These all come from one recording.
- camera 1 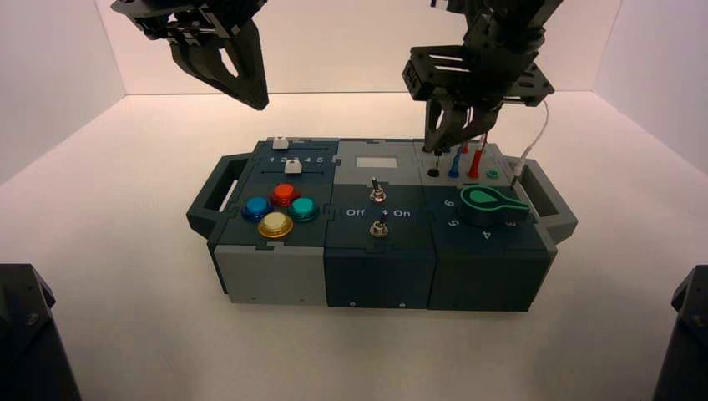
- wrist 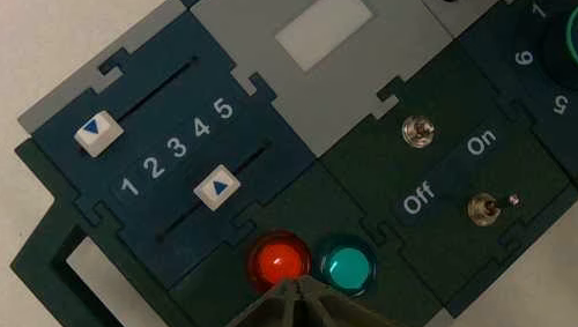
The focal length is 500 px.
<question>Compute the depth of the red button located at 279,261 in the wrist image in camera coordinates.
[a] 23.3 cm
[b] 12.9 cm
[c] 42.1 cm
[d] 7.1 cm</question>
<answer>a</answer>
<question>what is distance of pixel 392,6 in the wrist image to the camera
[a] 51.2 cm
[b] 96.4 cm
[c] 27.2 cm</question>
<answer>c</answer>
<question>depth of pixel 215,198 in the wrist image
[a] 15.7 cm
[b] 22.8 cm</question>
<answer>b</answer>
